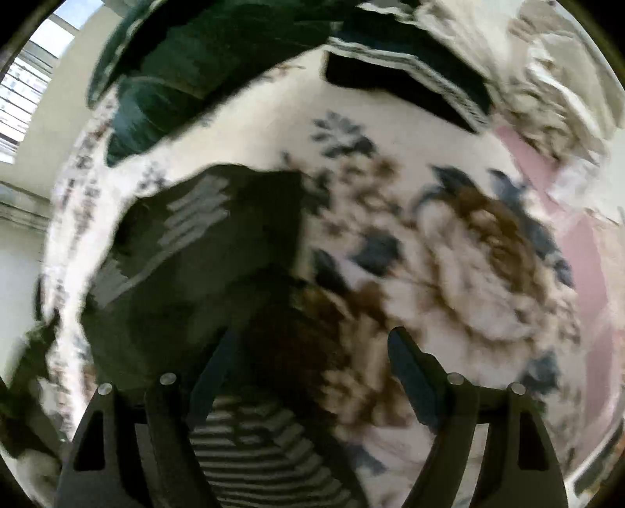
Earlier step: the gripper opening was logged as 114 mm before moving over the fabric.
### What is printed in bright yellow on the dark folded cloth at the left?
The markings are grey, not yellow.

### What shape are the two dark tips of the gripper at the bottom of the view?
They are narrow, angled prongs with flat sides.

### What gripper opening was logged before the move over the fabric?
114 mm

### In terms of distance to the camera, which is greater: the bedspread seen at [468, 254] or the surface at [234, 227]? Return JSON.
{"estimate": "surface at [234, 227]"}

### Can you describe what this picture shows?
A two-fingered black gripper is held over a light, flower-patterned bed cover with several dark garments or cloths lying on it, and pale crumpled fabric at the upper right.

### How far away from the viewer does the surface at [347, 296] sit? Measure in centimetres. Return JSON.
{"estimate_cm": 24.6}

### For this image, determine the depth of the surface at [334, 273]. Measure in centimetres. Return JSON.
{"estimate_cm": 25.4}

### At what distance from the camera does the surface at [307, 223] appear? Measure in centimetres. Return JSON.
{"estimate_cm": 27.1}

